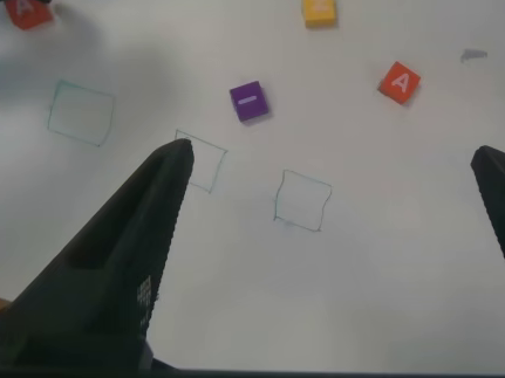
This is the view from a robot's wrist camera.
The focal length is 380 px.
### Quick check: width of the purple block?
2.9cm

